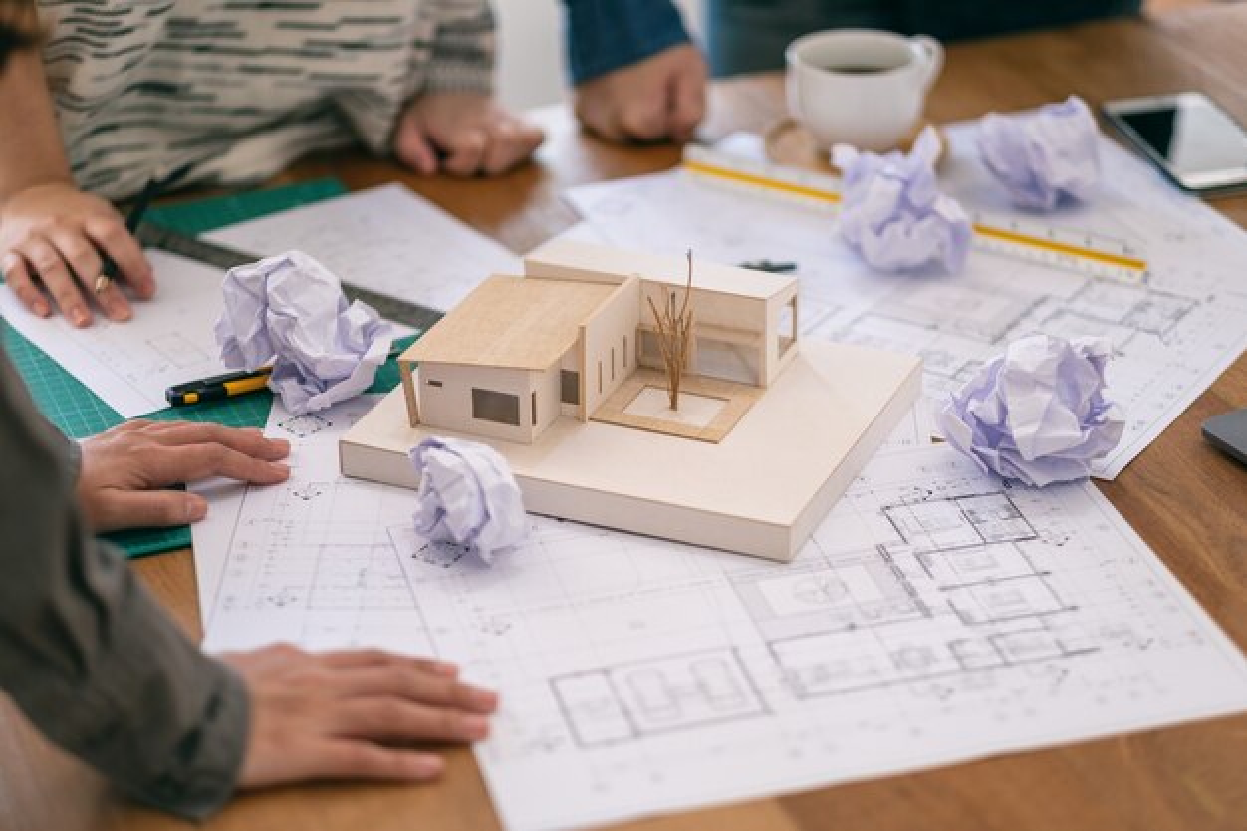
Please tell me the depth of the scale ruler at x=987, y=226 as seen from the camera. Roughly 1.64 m.
How long is the coffee cup saucer at its longest point? Roughly 0.13 m.
Could you tell me the width of the crumpled paper ball at x=1036, y=411? Roughly 0.09 m.
How far into the scene is the coffee cup saucer, counting from the camera? Roughly 1.77 m.
What's the end-to-end length of the scale ruler at x=987, y=226? Roughly 0.31 m.
